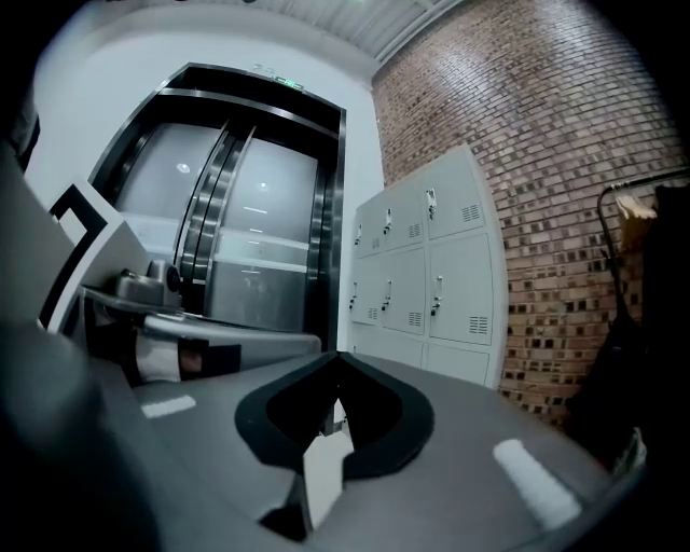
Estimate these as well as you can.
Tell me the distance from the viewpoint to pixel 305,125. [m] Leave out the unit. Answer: 1.162
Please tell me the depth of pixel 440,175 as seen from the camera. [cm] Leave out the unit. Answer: 68.4
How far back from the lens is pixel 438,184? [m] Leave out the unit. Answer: 0.696
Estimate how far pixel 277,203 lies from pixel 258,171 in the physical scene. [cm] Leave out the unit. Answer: 32.8
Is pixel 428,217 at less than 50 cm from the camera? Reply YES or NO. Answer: NO
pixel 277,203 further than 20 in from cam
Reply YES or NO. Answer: YES
